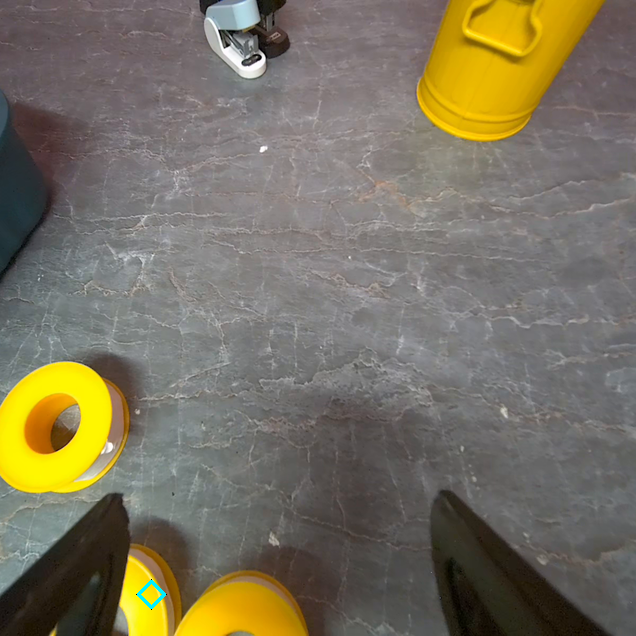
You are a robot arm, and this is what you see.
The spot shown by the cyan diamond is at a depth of 147 mm.
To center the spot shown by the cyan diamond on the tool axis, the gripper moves 51 mm left and 75 mm down.
